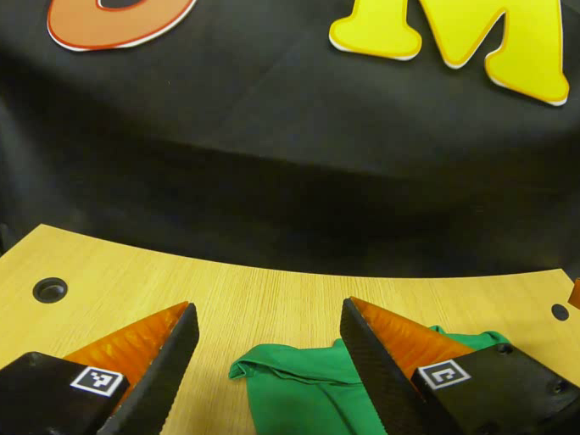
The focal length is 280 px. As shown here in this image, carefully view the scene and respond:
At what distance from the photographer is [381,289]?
0.372 m

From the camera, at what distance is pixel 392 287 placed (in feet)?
1.251

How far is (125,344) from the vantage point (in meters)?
0.092

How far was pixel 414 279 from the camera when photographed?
412 millimetres

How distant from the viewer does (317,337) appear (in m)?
0.270

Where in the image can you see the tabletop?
[256, 305]

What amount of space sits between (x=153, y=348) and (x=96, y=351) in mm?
27

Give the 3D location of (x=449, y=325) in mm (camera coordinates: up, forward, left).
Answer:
(-183, 320, -235)

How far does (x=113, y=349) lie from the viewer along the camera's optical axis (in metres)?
0.086

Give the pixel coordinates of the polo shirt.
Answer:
(315, 424)

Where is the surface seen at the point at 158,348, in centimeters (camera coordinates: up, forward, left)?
(-6.6, 9.6, 5.5)

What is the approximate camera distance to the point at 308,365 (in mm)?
241

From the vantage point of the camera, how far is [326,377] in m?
0.228
